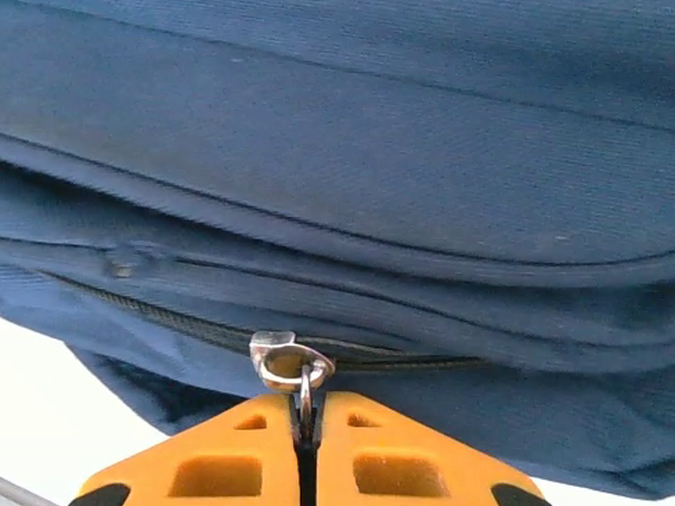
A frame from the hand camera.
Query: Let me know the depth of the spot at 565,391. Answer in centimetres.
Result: 11.7
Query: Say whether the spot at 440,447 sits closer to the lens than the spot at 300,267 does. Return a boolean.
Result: True
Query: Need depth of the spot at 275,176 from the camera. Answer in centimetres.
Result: 10.3
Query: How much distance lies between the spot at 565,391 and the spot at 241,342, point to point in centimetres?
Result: 6.9
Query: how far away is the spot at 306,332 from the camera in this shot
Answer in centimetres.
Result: 11.5
